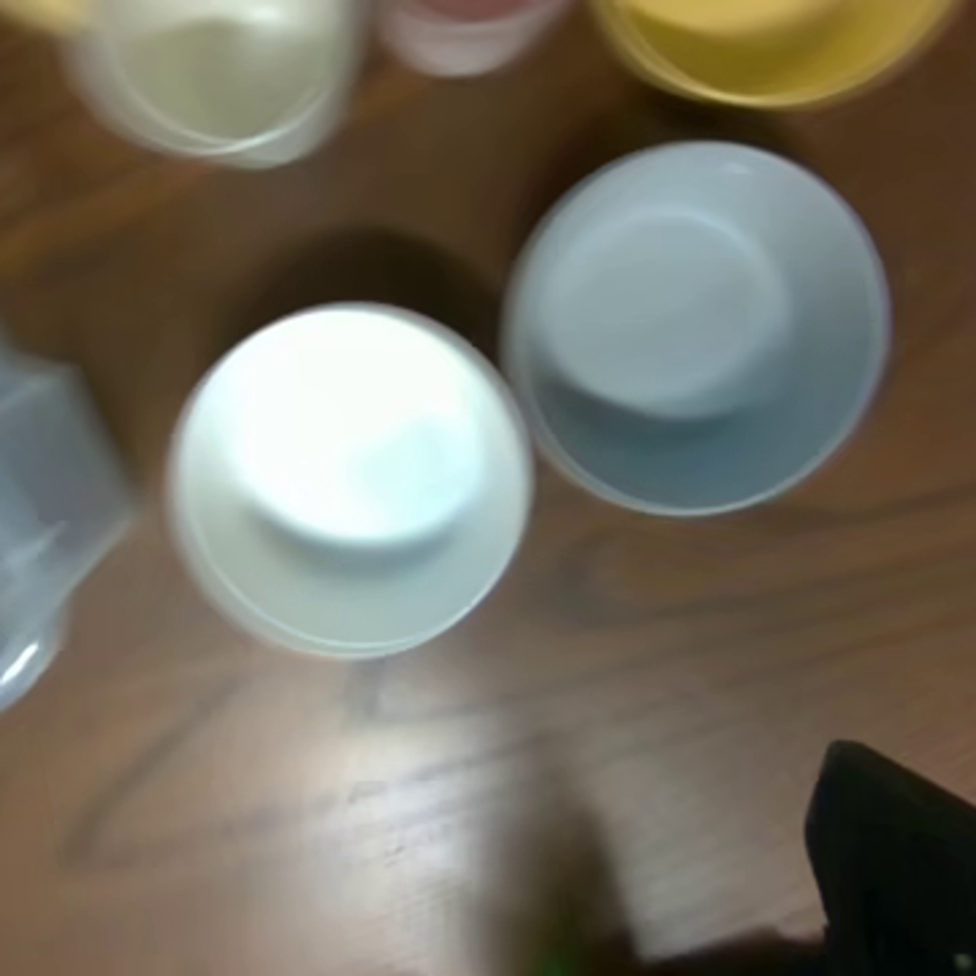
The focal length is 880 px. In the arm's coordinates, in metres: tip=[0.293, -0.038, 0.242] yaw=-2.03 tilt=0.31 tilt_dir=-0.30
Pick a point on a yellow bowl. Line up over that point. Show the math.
Yellow bowl: pixel (798, 55)
Spot straight below the gripper: (411, 494)
Gap right in the picture ≈ 0.133 m
Gap up in the picture ≈ 0.158 m
Picture right, in the arm's axes = (cos(yaw), sin(yaw)) = (cos(-2.03), sin(-2.03)) = (-0.443, -0.896)
Picture up, in the arm's axes = (-sin(yaw), cos(yaw)) = (0.896, -0.443)
Move = gap right × picture right + gap up × picture up = 0.133 × (-0.443, -0.896) + 0.158 × (0.896, -0.443) = (0.083, -0.189) m
Goal = tip + move = (0.293, -0.038) + (0.083, -0.189) = (0.376, -0.227) m
Distance to move = √(0.083² + (-0.189)²) = 0.206 m
Already lined up (within 0.02 m)? 0.206 ≥ 0.02, so no
